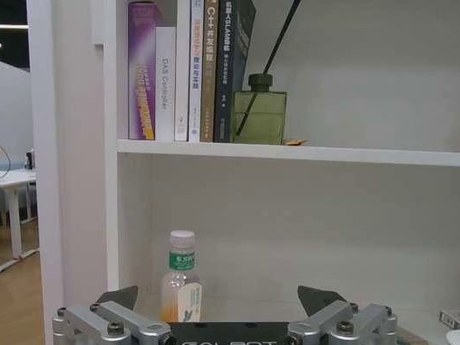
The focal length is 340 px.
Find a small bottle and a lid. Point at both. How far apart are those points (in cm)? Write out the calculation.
Small bottle: at (180, 287), depth ≈ 53.7 cm
Lid: at (180, 239), depth ≈ 53.2 cm
Offset in the image plane ≈ 7.5 cm
Depth offset = 53.7 - 53.2 = 0.5 cm
Total distance = √(offset in the image plane² + depth offset²) = √(7.5² + 0.5²) = 7.5 cm
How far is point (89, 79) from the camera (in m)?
0.72
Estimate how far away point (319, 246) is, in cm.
74.7
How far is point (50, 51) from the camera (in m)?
0.70
